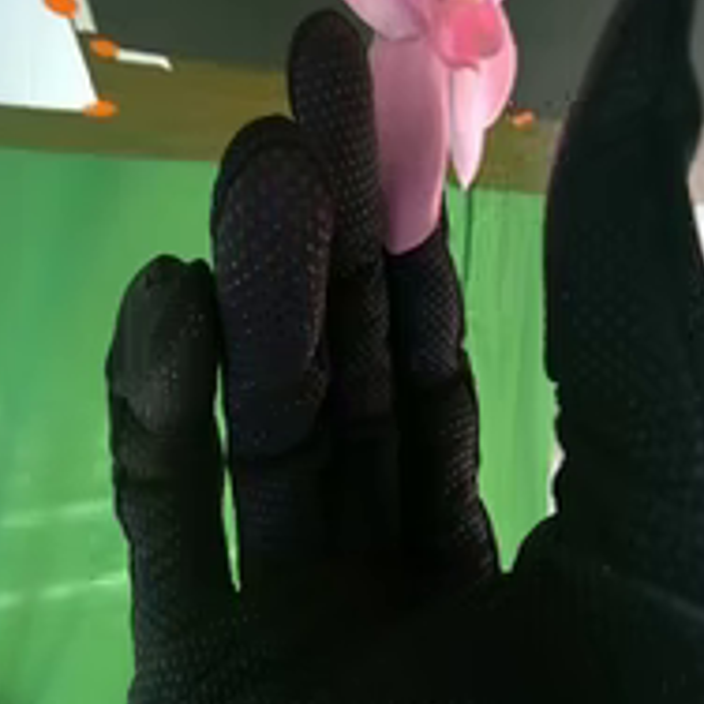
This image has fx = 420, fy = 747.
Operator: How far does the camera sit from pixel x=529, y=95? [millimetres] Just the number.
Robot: 272
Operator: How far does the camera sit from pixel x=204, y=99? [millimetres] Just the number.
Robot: 256
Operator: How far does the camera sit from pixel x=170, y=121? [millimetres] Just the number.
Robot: 277
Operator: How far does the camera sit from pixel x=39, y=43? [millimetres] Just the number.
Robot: 196
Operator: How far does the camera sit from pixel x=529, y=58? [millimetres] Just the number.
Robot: 238
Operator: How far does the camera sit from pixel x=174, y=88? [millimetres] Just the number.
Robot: 240
